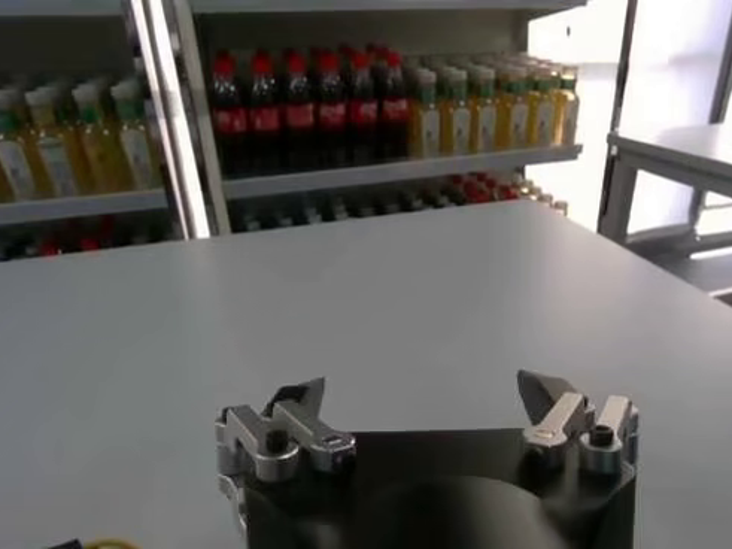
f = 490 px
In terms of distance to the camera, between the spot at pixel (440, 360) and the spot at pixel (260, 114) the larger belongs to the spot at pixel (260, 114).
Judging by eye, the spot at pixel (270, 223) is 1283 millimetres from the camera.
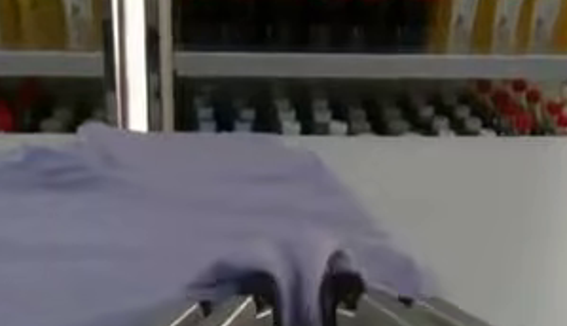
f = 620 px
In terms of distance to the camera, between the spot at pixel (530, 105) and the spot at pixel (152, 21) the larger belongs to the spot at pixel (530, 105).
Judging by eye, the spot at pixel (171, 72) is 1008 millimetres from the camera.
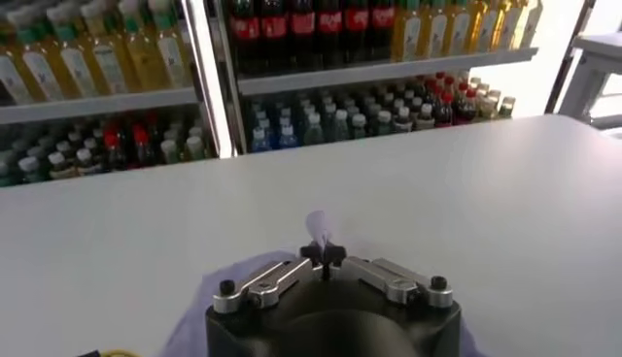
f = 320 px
In terms of distance to the camera, between the spot at pixel (352, 85) and the spot at pixel (178, 46) the larger belongs to the spot at pixel (352, 85).
Judging by eye, the spot at pixel (166, 154) is 891 millimetres from the camera.
